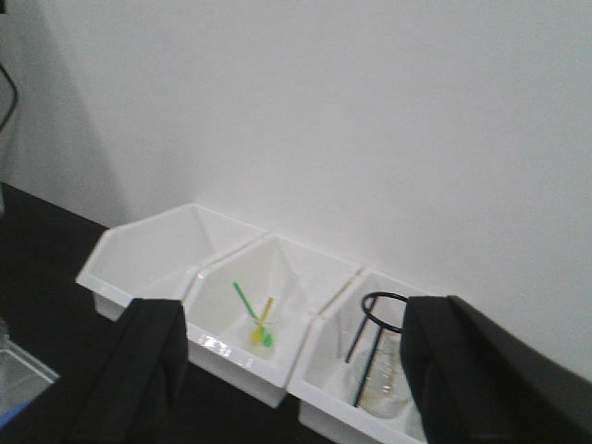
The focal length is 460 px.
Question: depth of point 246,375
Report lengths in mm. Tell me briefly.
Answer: Depth: 533 mm.

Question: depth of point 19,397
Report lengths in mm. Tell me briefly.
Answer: Depth: 476 mm.

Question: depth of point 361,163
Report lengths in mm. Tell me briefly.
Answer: Depth: 643 mm.

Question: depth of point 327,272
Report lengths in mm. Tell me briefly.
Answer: Depth: 691 mm.

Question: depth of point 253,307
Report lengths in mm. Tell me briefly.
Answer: Depth: 686 mm.

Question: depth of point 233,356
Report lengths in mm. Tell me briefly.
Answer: Depth: 517 mm.

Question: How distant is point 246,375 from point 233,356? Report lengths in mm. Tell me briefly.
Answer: ~34 mm

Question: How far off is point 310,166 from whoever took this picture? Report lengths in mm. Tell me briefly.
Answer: I'd say 679 mm.

